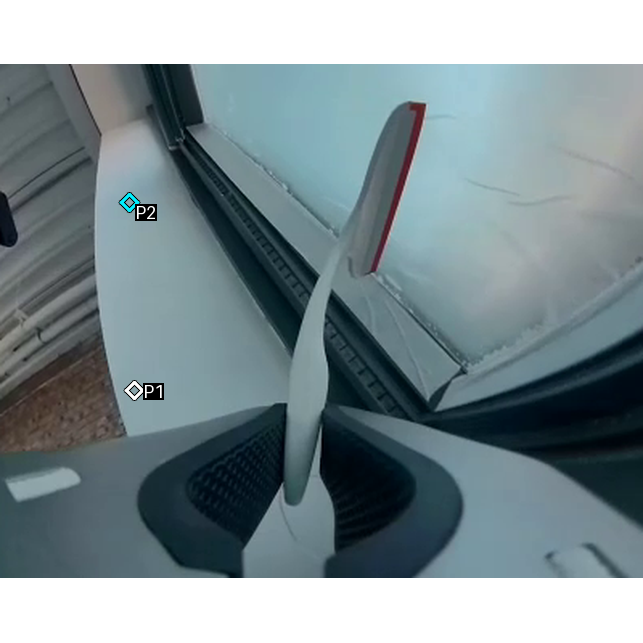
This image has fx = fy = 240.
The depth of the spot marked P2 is 45 cm.
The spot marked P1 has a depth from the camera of 28 cm.
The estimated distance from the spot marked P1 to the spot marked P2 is 46 cm.
